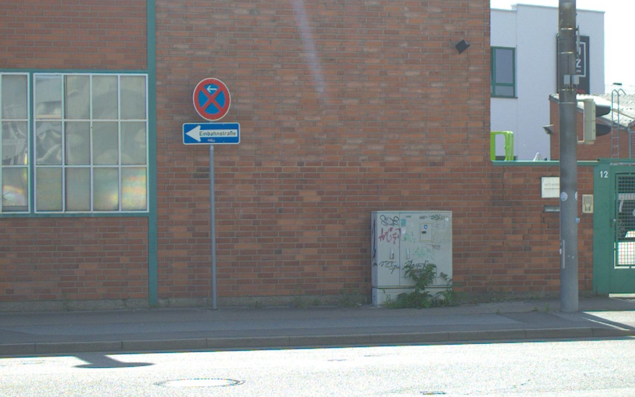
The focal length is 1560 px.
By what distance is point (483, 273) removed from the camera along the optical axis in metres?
23.0

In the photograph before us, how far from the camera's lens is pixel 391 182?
22.8 m

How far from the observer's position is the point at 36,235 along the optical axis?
71.7ft

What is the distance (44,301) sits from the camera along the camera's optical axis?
2187 cm

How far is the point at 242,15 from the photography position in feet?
73.4

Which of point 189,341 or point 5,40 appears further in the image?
point 5,40

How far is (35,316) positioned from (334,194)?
15.1ft

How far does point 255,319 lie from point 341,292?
6.86 ft

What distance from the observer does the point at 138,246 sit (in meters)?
22.1

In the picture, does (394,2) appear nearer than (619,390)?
No

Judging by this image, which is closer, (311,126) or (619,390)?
(619,390)

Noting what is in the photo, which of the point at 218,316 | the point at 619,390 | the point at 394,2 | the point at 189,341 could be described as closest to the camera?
the point at 619,390

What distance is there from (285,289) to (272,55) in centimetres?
335

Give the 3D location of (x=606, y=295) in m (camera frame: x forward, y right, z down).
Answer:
(23.37, 4.34, 1.45)

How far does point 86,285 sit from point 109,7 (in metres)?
3.89

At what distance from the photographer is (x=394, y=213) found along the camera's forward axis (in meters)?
22.3

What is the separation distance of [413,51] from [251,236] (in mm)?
3581

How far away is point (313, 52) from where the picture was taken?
74.1ft

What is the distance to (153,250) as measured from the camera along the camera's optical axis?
872 inches

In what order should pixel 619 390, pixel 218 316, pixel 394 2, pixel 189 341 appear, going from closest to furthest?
pixel 619 390 < pixel 189 341 < pixel 218 316 < pixel 394 2

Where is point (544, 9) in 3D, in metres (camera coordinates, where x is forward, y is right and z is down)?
(68.93, 10.01, -8.29)

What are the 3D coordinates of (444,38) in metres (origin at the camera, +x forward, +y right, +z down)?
(22.91, 1.87, -2.34)

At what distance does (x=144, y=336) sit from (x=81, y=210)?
3.40 meters
